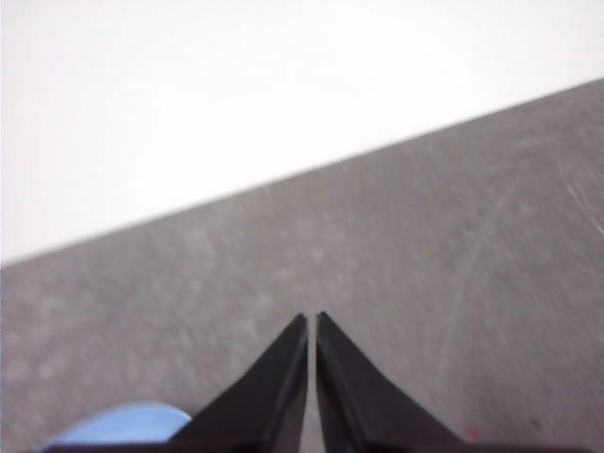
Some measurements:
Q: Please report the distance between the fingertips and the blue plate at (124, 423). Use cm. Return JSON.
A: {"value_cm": 28.7}
